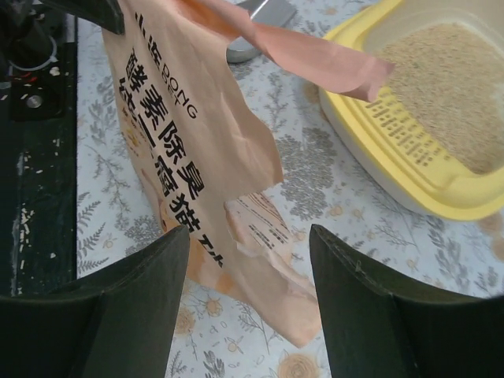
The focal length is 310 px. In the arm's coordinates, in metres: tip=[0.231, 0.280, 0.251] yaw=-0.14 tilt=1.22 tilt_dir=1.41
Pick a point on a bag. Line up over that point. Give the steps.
Bag: pixel (205, 157)
Where the gripper would land: (244, 248)
Offset right in the picture: about -0.023 m
Offset up in the picture: about 0.042 m
Picture right, in the arm's axes = (cos(yaw), sin(yaw)) = (cos(-0.14), sin(-0.14)) = (0.990, -0.140)
Picture up, in the arm's axes = (-sin(yaw), cos(yaw)) = (0.140, 0.990)
Move = offset right * picture right + offset up * picture up = -0.023 * (0.990, -0.140) + 0.042 * (0.140, 0.990) = (-0.017, 0.045) m
Goal = tip + move = (0.231, 0.280) + (-0.017, 0.045) = (0.214, 0.325) m
Length of the move = sqrt((-0.017)^2 + 0.045^2) = 0.048 m
Lined up already (within 0.02 m)? 0.048 >= 0.02, so no
